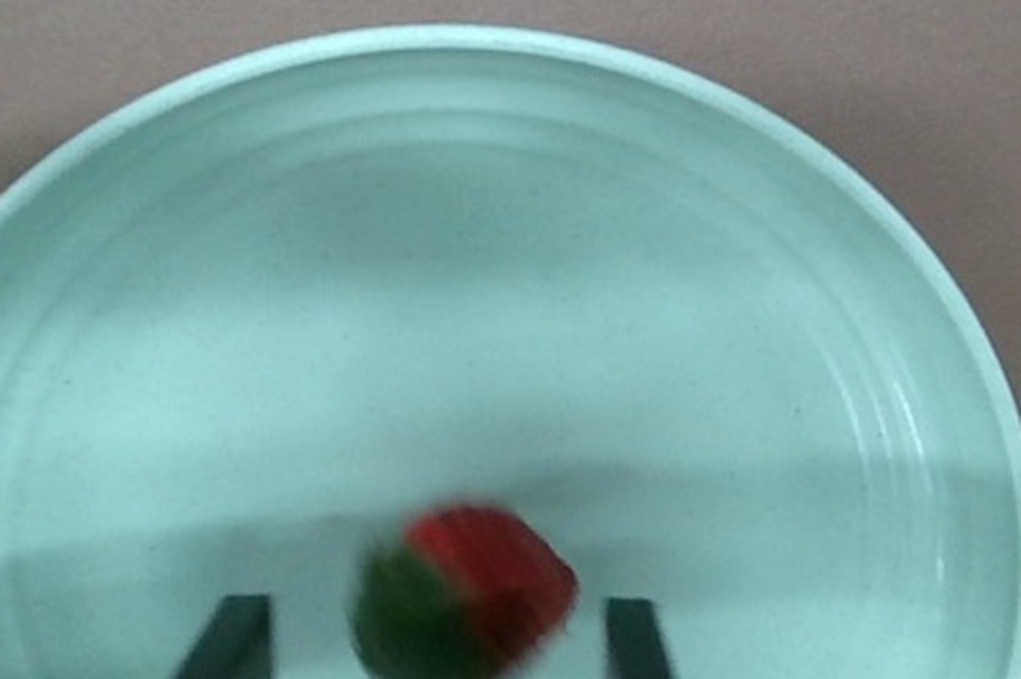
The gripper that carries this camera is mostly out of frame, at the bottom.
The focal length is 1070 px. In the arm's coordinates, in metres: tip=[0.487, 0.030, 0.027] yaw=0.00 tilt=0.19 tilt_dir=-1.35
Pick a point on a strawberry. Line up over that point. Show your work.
Strawberry: at (467, 594)
Where the gripper would land: (436, 626)
Gap right in the image: about 0.005 m
Gap up in the image: about 0.003 m
Image right, in the arm's axes = (cos(yaw), sin(yaw)) = (cos(0.00), sin(0.00)) = (1.000, 0.000)
Image up, in the arm's axes = (-sin(yaw), cos(yaw)) = (0.000, 1.000)
Move = gap right * image right + gap up * image up = 0.005 * (1.000, 0.000) + 0.003 * (0.000, 1.000) = (0.005, 0.003) m
Goal = tip + move = (0.487, 0.030) + (0.005, 0.003) = (0.492, 0.033) m
Distance to move = sqrt(0.005^2 + 0.003^2) = 0.006 m
Already lined up (within 0.02 m)? 0.006 < 0.02, so yes
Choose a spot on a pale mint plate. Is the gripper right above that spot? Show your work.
Pale mint plate: at (362, 277)
Where the gripper would land: (436, 626)
Gap right in the image: about -0.012 m
Gap up in the image: about 0.050 m
Image right, in the arm's axes = (cos(yaw), sin(yaw)) = (cos(0.00), sin(0.00)) = (1.000, 0.000)
Image up, in the arm's axes = (-sin(yaw), cos(yaw)) = (0.000, 1.000)
Move = gap right * image right + gap up * image up = -0.012 * (1.000, 0.000) + 0.050 * (0.000, 1.000) = (-0.012, 0.050) m
Goal = tip + move = (0.487, 0.030) + (-0.012, 0.050) = (0.475, 0.080) m
Distance to move = sqrt((-0.012)^2 + 0.050^2) = 0.051 m
Lined up (within 0.02 m)? 0.051 >= 0.02, so no
